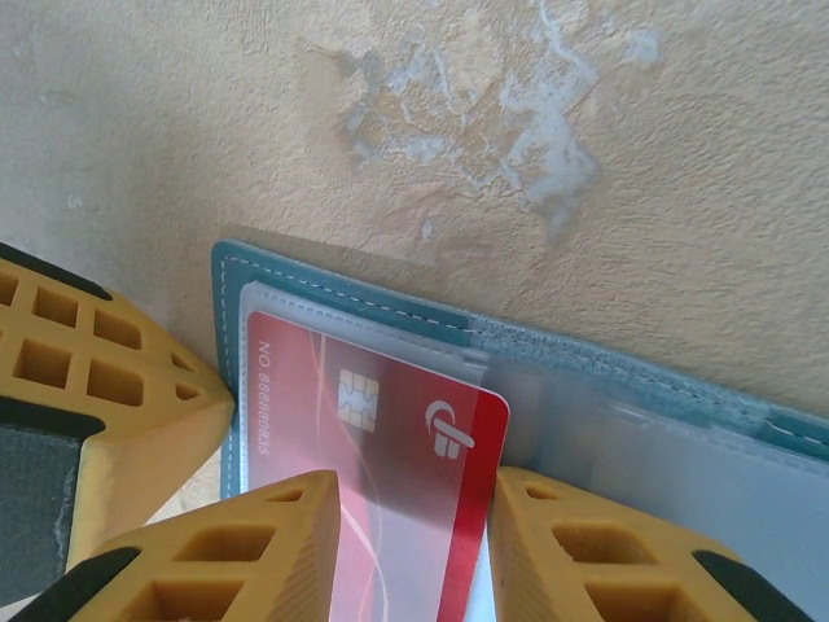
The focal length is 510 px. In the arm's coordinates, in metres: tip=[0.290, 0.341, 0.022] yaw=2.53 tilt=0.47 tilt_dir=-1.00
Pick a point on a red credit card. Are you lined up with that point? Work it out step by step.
Red credit card: pixel (409, 437)
Spot straight below the gripper: (415, 490)
Error right in the picture ≈ -0.001 m
Error up in the picture ≈ 0.010 m
Picture right, in the arm's axes = (cos(yaw), sin(yaw)) = (cos(2.53), sin(2.53)) = (-0.819, 0.574)
Picture up, in the arm's axes = (-sin(yaw), cos(yaw)) = (-0.574, -0.819)
Move = error right × picture right + error up × picture up = -0.001 × (-0.819, 0.574) + 0.010 × (-0.574, -0.819) = (-0.005, -0.009) m
New position = tip + move = (0.290, 0.341) + (-0.005, -0.009) = (0.285, 0.332) m
Distance to move = √((-0.005)² + (-0.009)²) = 0.010 m
Lined up (within 0.02 m)? 0.010 < 0.02, so yes
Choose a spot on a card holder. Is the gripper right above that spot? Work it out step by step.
Card holder: pixel (727, 463)
Spot straight below the gripper: (415, 490)
Error right in the picture ≈ 0.047 m
Error up in the picture ≈ 0.016 m
Picture right, in the arm's axes = (cos(yaw), sin(yaw)) = (cos(2.53), sin(2.53)) = (-0.819, 0.574)
Picture up, in the arm's axes = (-sin(yaw), cos(yaw)) = (-0.574, -0.819)
Move = error right × picture right + error up × picture up = 0.047 × (-0.819, 0.574) + 0.016 × (-0.574, -0.819) = (-0.048, 0.014) m
New position = tip + move = (0.290, 0.341) + (-0.048, 0.014) = (0.242, 0.355) m
Distance to move = √((-0.048)² + 0.014²) = 0.050 m
Lined up (within 0.02 m)? 0.050 ≥ 0.02, so no
